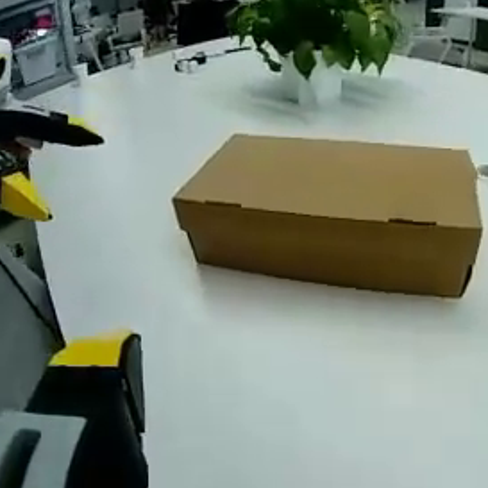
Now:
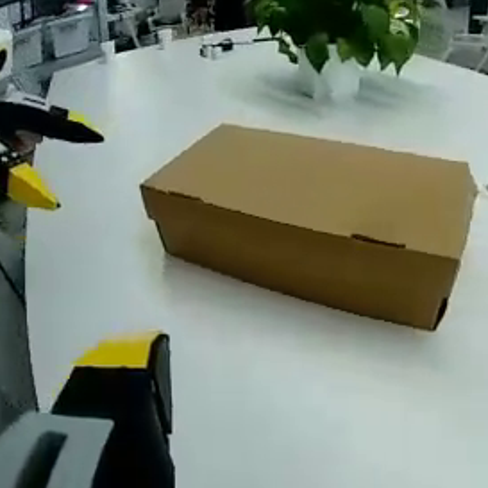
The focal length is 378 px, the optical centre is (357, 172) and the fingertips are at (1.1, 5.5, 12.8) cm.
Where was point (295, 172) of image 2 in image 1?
[320, 172]
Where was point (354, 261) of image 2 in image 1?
[384, 244]
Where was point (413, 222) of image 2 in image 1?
[434, 203]
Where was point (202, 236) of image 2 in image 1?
[232, 240]
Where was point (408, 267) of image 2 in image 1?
[436, 243]
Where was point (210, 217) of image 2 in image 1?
[242, 220]
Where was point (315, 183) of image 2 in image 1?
[340, 180]
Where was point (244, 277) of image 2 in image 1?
[272, 273]
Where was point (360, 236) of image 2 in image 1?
[395, 220]
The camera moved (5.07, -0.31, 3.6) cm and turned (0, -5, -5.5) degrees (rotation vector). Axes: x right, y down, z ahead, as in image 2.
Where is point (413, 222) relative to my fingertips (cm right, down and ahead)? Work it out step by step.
Match in image 1: (434, 203)
Lens distortion: small
Without the rotation = (434, 203) rotated by (0, 5, 5.5) degrees = (466, 213)
Parallax in x = 466 - 413 = 53 px
Pixels from centre = 466 - 357 = 109 px
Depth = (focal length * move right - pixels from centre * move ahead) / parallax = (378 * 5.07 - 109 * 3.6) / 53 = (1916.46 - 392.4) / 53 = 1524.06 / 53 = 28.8 cm
Right of the camera = (x - centre x) * depth / focal length = (413 - 357) * 28.8 / 378 = 4.3 cm
Down from the camera = (y - centre y) * depth / focal length = (222 - 172) * 28.8 / 378 = 3.8 cm
From the fingertips = (right, down, depth) - fingertips = (4.3, 3.8, 28.8) - (1.1, 5.5, 12.8) = (3.2, -1.7, 16.0) cm
If I closed now, would that point be between the fingertips? no
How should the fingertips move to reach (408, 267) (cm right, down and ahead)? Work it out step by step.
Match in image 1: (436, 243)
Lens distortion: small
Without the rotation = (436, 243) rotated by (0, 5, 5.5) degrees = (464, 254)
Parallax in x = 464 - 408 = 56 px
Pixels from centre = 464 - 357 = 107 px
Depth = (focal length * move right - pixels from centre * move ahead) / parallax = (378 * 5.07 - 107 * 3.6) / 56 = (1916.46 - 385.2) / 56 = 1531.26 / 56 = 27.3 cm
Right of the camera ≈ 3.8 cm
Down from the camera ≈ 7.0 cm
From the fingertips = (right, down, depth) - fingertips = (3.8, 7.0, 27.3) - (1.1, 5.5, 12.8) = (2.7, 1.5, 14.5) cm
If I closed now, would that point be between the fingertips? no
